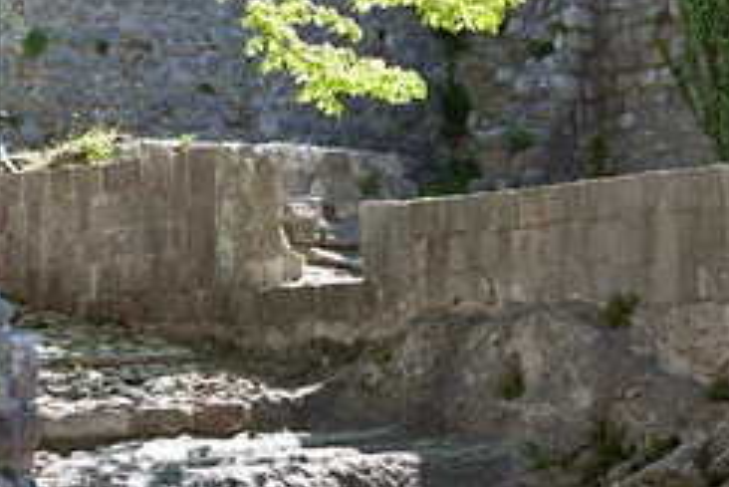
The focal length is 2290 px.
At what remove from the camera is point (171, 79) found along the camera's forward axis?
22346 mm

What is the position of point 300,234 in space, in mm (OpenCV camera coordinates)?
(-448, -62, 16034)

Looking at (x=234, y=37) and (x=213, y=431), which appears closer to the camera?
(x=213, y=431)

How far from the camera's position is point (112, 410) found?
11885 mm

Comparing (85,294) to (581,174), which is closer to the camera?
(85,294)

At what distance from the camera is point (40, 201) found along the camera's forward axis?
1561 cm

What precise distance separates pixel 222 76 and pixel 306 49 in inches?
397

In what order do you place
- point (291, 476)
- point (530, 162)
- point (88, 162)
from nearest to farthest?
point (291, 476)
point (88, 162)
point (530, 162)

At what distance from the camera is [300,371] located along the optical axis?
1339 centimetres

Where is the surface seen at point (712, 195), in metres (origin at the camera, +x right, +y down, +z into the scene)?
(1.74, -0.24, 11.73)

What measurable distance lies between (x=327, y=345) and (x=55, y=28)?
28.9 feet

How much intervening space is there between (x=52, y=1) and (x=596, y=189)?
10.5 meters

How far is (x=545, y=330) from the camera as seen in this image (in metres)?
12.1

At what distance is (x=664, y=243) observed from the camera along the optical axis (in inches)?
465

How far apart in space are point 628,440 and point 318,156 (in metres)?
6.64

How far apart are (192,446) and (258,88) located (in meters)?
11.9

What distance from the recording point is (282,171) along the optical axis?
17.3 m

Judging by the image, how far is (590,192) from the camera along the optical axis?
12.2m

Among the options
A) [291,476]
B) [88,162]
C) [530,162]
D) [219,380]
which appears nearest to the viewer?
[291,476]

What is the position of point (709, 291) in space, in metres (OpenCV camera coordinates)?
(1.71, 0.23, 11.63)

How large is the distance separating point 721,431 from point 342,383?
2.47m

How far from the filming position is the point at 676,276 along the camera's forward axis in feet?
38.5

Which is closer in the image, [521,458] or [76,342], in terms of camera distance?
[521,458]
